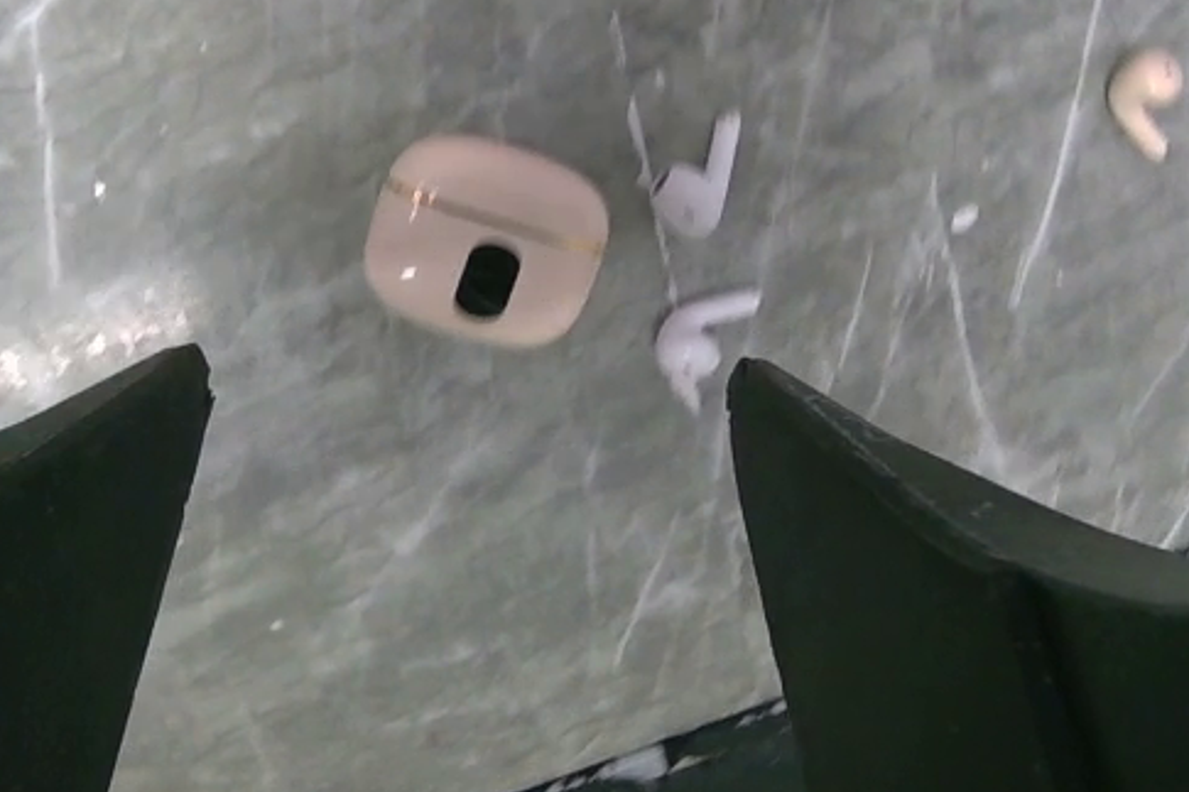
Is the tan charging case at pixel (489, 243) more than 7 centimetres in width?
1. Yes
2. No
2
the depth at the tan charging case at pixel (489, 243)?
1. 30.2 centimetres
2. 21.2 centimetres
2
